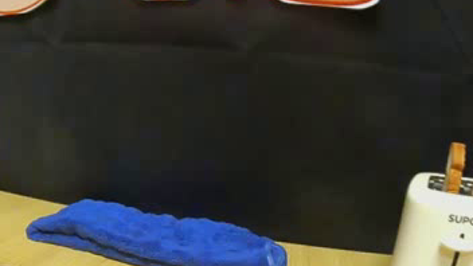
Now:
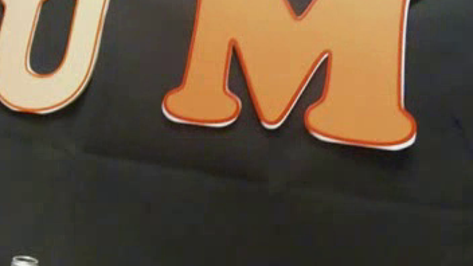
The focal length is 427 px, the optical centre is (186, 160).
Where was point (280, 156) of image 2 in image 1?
[248, 24]
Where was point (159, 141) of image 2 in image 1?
[133, 24]
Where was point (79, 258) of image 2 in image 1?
[67, 143]
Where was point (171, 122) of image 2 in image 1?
[140, 1]
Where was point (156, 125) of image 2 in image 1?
[128, 7]
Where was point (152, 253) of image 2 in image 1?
[134, 134]
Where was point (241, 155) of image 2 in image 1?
[210, 26]
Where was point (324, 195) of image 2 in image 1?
[294, 61]
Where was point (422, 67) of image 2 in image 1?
out of view
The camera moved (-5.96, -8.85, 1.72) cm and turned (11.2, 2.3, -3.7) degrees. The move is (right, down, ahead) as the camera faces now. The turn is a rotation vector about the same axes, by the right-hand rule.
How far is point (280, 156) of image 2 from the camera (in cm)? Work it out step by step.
Same point in image 1: (248, 24)
Lens distortion: too large to triangulate
Depth by eye ≈ 59.7 cm
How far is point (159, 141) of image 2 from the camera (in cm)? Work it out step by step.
Same point in image 1: (133, 24)
Lens distortion: too large to triangulate
Depth by eye ≈ 66.7 cm
